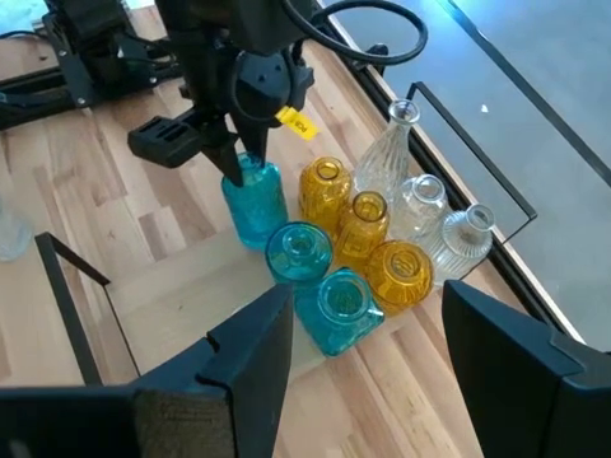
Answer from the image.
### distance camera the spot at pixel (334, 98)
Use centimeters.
68.7 centimeters

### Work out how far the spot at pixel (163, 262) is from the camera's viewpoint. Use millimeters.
499 millimeters

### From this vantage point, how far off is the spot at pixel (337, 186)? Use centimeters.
45.1 centimeters

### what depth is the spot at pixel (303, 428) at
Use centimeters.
46.7 centimeters

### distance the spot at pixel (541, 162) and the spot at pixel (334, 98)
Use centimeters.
141.1 centimeters

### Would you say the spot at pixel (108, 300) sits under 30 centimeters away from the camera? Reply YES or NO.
NO

